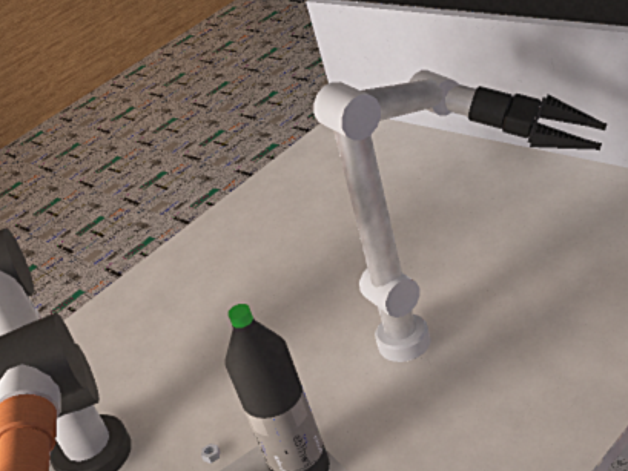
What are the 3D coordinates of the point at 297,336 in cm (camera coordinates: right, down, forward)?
(-3.0, 17.6, 164.9)

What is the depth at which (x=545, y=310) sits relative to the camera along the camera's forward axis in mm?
1547

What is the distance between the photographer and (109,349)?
175.7 centimetres

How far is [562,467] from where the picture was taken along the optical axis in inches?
50.95

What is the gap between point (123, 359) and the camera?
1.720m

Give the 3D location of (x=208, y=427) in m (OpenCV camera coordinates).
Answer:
(-0.171, 0.310, 1.523)

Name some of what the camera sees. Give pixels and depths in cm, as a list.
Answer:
- bottle [275, 402]: 126.8 cm

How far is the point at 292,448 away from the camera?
1319mm

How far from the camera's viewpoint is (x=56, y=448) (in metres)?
1.520

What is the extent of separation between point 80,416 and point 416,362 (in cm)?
53.5

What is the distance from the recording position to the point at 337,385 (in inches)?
60.09

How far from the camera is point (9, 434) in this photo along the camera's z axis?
3.334ft

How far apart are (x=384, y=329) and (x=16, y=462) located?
0.703m
